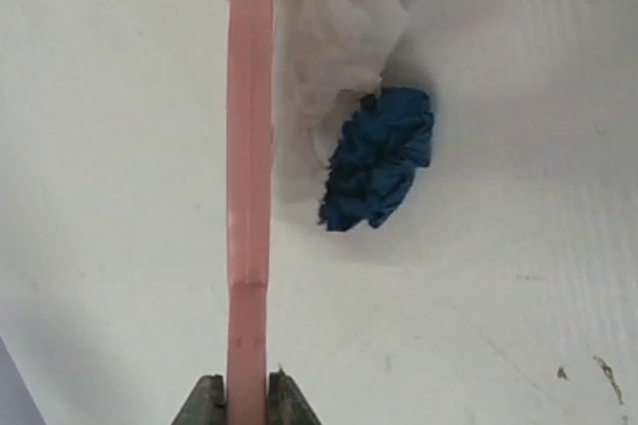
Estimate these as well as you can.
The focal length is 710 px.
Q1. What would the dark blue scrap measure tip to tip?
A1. approx. 4.6 centimetres

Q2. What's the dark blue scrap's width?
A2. approx. 2.8 centimetres

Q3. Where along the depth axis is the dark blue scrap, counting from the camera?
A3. approx. 23.4 centimetres

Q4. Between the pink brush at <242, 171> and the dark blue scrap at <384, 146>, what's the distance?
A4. approx. 9.6 centimetres

